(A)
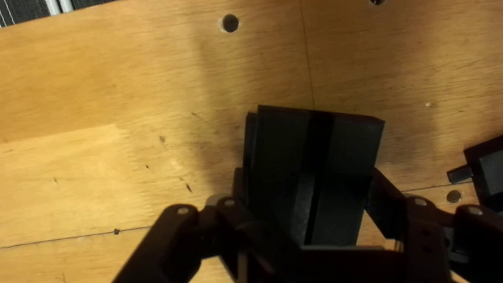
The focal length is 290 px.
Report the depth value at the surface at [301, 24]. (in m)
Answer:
Around 0.159 m.
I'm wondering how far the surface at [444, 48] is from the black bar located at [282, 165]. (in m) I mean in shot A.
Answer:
Around 0.111 m.
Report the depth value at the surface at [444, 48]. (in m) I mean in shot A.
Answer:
Around 0.159 m.
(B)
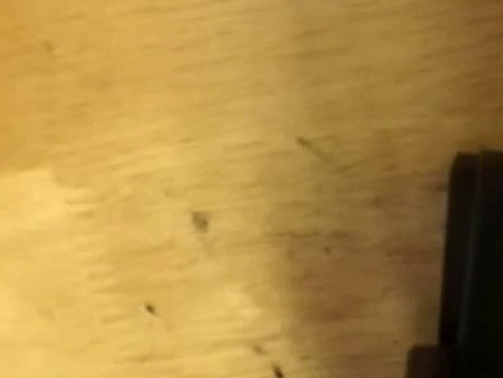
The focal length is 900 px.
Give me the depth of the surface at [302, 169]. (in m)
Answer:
Around 0.178 m.
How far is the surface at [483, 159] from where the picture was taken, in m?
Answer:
Around 0.140 m.
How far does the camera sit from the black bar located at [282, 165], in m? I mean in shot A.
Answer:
Around 0.146 m.
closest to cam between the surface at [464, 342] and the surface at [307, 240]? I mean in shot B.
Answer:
The surface at [464, 342].
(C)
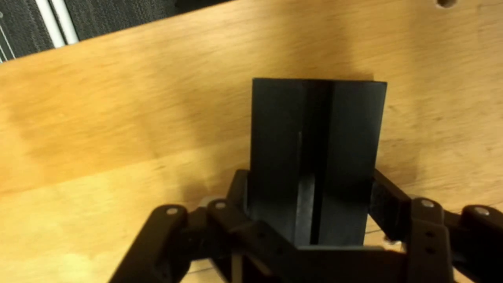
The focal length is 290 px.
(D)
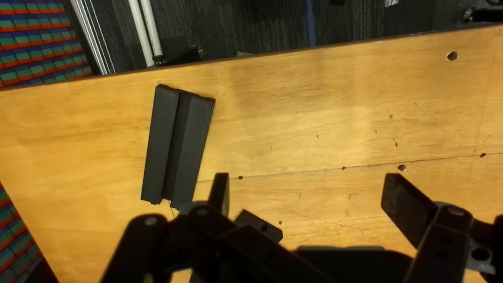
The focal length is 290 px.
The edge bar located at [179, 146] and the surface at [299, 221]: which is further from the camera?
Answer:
The surface at [299, 221].
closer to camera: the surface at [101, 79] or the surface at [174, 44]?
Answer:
The surface at [101, 79].
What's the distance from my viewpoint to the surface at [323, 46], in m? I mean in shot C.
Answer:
Around 0.145 m.
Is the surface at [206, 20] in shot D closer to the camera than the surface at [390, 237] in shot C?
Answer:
No.
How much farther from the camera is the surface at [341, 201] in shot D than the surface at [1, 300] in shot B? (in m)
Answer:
0.172 m.
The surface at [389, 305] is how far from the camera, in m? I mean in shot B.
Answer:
Around 0.180 m.
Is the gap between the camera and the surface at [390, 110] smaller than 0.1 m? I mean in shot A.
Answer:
No.
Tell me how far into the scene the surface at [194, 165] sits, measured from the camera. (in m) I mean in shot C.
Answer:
Around 0.160 m.
